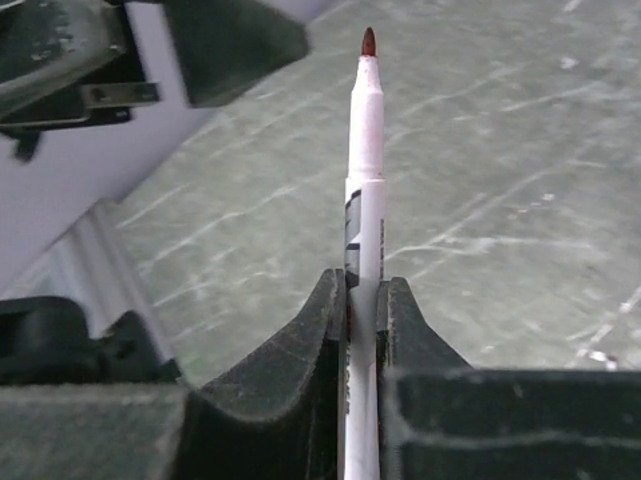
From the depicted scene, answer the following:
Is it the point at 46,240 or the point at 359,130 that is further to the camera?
the point at 46,240

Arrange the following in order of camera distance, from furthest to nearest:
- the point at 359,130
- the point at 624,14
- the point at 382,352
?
the point at 624,14 → the point at 359,130 → the point at 382,352

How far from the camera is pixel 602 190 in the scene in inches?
16.00

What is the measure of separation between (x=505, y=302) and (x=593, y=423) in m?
0.40

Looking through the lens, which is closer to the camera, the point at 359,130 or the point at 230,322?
the point at 359,130

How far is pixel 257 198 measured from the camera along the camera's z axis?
1.970ft

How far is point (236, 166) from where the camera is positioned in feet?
2.12

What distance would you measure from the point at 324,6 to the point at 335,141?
24.4 centimetres

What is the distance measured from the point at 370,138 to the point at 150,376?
0.44 m

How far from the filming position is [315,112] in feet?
2.03

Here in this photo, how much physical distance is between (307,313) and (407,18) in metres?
0.57

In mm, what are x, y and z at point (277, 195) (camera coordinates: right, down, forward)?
(-41, -44, 589)

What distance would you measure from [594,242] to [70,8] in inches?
13.91

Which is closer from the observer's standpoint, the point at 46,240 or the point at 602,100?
the point at 602,100

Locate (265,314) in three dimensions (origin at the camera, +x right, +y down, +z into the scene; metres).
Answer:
(-0.046, 0.065, 0.522)

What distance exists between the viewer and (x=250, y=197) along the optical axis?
0.61 meters

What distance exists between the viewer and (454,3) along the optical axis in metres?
0.59

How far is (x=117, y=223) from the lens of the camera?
0.71 metres

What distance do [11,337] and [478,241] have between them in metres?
0.34

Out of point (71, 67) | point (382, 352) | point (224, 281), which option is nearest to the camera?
point (382, 352)

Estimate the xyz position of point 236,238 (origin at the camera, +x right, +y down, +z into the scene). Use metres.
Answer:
(-0.081, -0.002, 0.590)

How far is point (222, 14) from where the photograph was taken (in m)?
0.24

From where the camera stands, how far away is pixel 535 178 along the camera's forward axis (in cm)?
44.2
